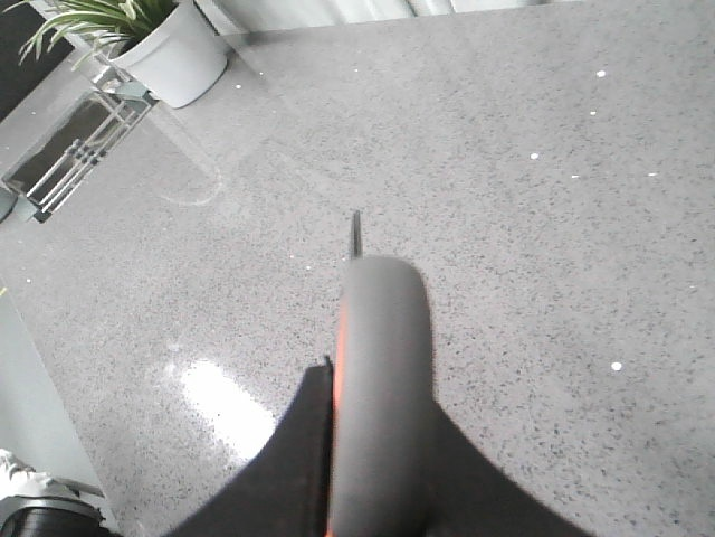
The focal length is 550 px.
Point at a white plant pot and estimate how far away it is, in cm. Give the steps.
Position in the image: (180, 60)
Edge pixels: (146, 85), (211, 31)
Apparent size = √((211 − 146)² + (85 − 31)²) = 85 px
Physical size ≈ 15.8 cm
Depth = focal length × physical size / apparent size = 550 × 15.8 / 85 = 102.2 cm
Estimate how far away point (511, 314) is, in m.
0.376
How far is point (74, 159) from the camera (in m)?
1.241
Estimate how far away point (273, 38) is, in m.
1.019
